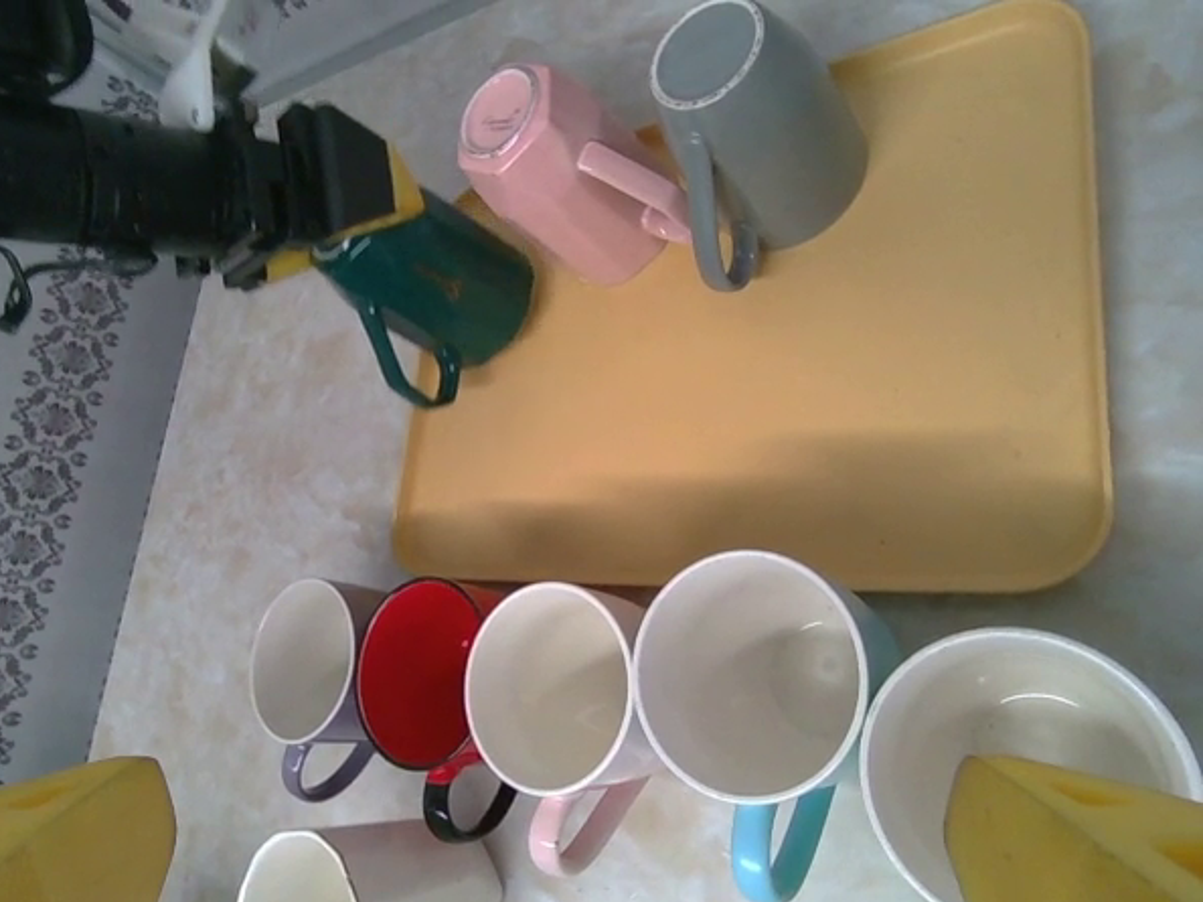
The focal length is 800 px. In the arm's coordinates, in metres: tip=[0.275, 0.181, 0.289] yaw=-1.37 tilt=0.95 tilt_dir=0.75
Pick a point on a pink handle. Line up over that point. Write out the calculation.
Pink handle: at (566, 862)
Spot straight below the gripper: (975, 761)
Error right in the picture ≈ -0.138 m
Error up in the picture ≈ -0.036 m
Picture right, in the arm's axes = (cos(yaw), sin(yaw)) = (cos(-1.37), sin(-1.37)) = (0.199, -0.980)
Picture up, in the arm's axes = (-sin(yaw), cos(yaw)) = (0.980, 0.199)
Move = error right · picture right + error up · picture up = -0.138 · (0.199, -0.980) + (-0.036) · (0.980, 0.199) = (-0.063, 0.128) m
New position = tip + move = (0.275, 0.181) + (-0.063, 0.128) = (0.212, 0.309) m
Length of the move = √((-0.063)² + 0.128²) = 0.143 m
Lined up before moving (within 0.02 m)? 0.143 ≥ 0.02, so no
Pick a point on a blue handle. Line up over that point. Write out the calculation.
Blue handle: at (768, 880)
Spot straight below the gripper: (975, 761)
Error right in the picture ≈ -0.052 m
Error up in the picture ≈ -0.035 m
Picture right, in the arm's axes = (cos(yaw), sin(yaw)) = (cos(-1.37), sin(-1.37)) = (0.199, -0.980)
Picture up, in the arm's axes = (-sin(yaw), cos(yaw)) = (0.980, 0.199)
Move = error right · picture right + error up · picture up = -0.052 · (0.199, -0.980) + (-0.035) · (0.980, 0.199) = (-0.045, 0.044) m
New position = tip + move = (0.275, 0.181) + (-0.045, 0.044) = (0.230, 0.225) m
Length of the move = √((-0.045)² + 0.044²) = 0.063 m
Lined up before moving (within 0.02 m)? 0.063 ≥ 0.02, so no
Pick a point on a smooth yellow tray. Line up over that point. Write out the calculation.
Smooth yellow tray: at (886, 414)
Spot straight below the gripper: (975, 761)
Error right in the picture ≈ -0.014 m
Error up in the picture ≈ 0.149 m
Picture right, in the arm's axes = (cos(yaw), sin(yaw)) = (cos(-1.37), sin(-1.37)) = (0.199, -0.980)
Picture up, in the arm's axes = (-sin(yaw), cos(yaw)) = (0.980, 0.199)
Move = error right · picture right + error up · picture up = -0.014 · (0.199, -0.980) + 0.149 · (0.980, 0.199) = (0.143, 0.043) m
New position = tip + move = (0.275, 0.181) + (0.143, 0.043) = (0.418, 0.224) m
Length of the move = √(0.143² + 0.043²) = 0.149 m
Lined up before moving (within 0.02 m)? 0.149 ≥ 0.02, so no
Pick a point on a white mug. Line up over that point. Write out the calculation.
White mug: at (363, 896)
Spot straight below the gripper: (975, 761)
Error right in the picture ≈ -0.224 m
Error up in the picture ≈ -0.053 m
Picture right, in the arm's axes = (cos(yaw), sin(yaw)) = (cos(-1.37), sin(-1.37)) = (0.199, -0.980)
Picture up, in the arm's axes = (-sin(yaw), cos(yaw)) = (0.980, 0.199)
Move = error right · picture right + error up · picture up = -0.224 · (0.199, -0.980) + (-0.053) · (0.980, 0.199) = (-0.097, 0.209) m
New position = tip + move = (0.275, 0.181) + (-0.097, 0.209) = (0.178, 0.390) m
Length of the move = √((-0.097)² + 0.209²) = 0.230 m
Lined up before moving (within 0.02 m)? 0.230 ≥ 0.02, so no
